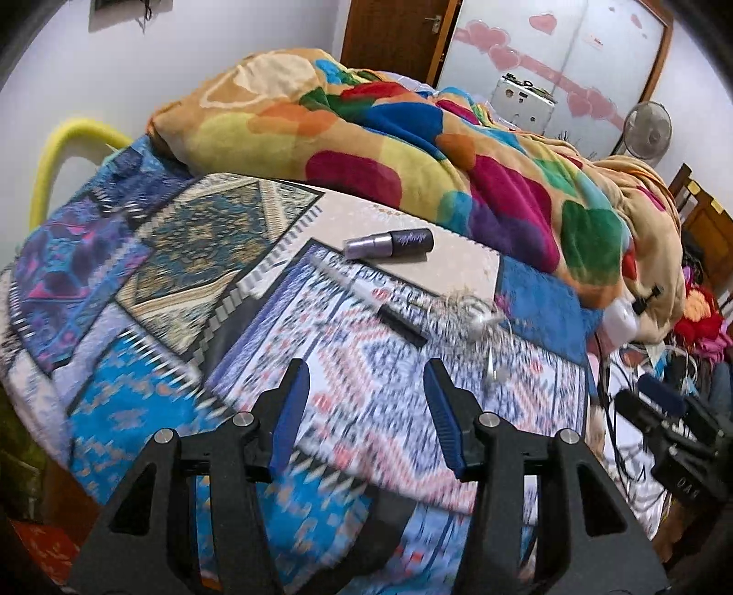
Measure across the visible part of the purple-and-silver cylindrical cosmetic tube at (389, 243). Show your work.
True size ~ 8.5 cm
Edge pixels: (344, 248), (433, 240)
Size in pixels = sqrt((433 - 344)**2 + (248 - 240)**2) = 89 px
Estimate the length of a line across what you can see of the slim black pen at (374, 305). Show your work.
True size ~ 12.8 cm
Edge pixels: (310, 257), (426, 344)
Size in pixels = sqrt((426 - 310)**2 + (344 - 257)**2) = 145 px
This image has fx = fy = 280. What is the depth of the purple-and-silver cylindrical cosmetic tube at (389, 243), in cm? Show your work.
Distance = focal length * true size / size in pixels = 280 * 8.5 / 89 = 26.7 cm
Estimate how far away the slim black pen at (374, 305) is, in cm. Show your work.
Distance = focal length * true size / size in pixels = 280 * 12.8 / 145 = 24.7 cm
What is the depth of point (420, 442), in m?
0.174
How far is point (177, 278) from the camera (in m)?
0.221
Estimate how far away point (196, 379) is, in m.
0.172
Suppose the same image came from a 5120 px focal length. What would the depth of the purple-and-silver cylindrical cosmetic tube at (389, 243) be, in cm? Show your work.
Distance = focal length * true size / size in pixels = 5120 * 8.5 / 89 = 489.0 cm
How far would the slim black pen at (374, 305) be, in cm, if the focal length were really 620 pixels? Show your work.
Distance = focal length * true size / size in pixels = 620 * 12.8 / 145 = 54.7 cm
